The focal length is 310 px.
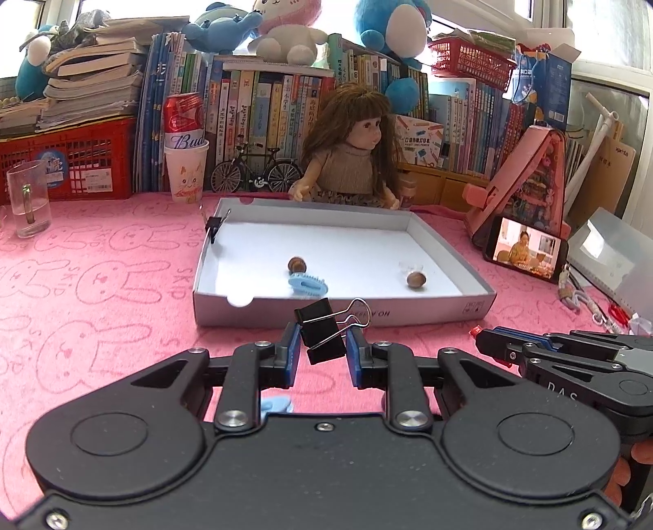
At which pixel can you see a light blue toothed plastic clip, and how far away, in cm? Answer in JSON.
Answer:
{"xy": [307, 284], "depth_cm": 29.7}

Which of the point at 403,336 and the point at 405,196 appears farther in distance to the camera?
the point at 405,196

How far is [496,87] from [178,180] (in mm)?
735

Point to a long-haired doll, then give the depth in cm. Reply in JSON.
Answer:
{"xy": [351, 147], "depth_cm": 47.4}

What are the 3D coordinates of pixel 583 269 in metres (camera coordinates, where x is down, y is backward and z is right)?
(0.027, -0.470, 0.549)

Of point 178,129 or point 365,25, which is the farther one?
point 365,25

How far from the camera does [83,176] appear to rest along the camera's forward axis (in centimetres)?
41.7

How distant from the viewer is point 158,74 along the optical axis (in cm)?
39.4

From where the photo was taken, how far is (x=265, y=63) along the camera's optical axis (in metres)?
0.465

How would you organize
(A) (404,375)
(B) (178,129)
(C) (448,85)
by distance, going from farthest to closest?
(C) (448,85) → (B) (178,129) → (A) (404,375)

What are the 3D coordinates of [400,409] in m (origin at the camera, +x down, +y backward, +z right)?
(0.036, -0.063, 0.018)

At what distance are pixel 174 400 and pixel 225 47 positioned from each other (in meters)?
0.610

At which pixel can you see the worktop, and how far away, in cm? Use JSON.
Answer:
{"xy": [102, 294], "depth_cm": 24.1}

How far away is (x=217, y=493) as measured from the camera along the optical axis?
0.123 ft

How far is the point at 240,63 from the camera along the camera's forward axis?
0.451m

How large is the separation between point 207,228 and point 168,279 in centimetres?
7.2

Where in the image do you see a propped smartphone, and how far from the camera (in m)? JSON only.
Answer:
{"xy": [525, 249], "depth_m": 0.435}

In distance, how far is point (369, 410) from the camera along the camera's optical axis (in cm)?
19.2

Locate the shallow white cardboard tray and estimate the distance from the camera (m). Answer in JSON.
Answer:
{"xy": [433, 314], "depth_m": 0.281}

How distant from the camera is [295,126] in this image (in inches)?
21.29

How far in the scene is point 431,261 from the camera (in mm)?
411

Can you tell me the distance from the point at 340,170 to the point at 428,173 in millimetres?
224
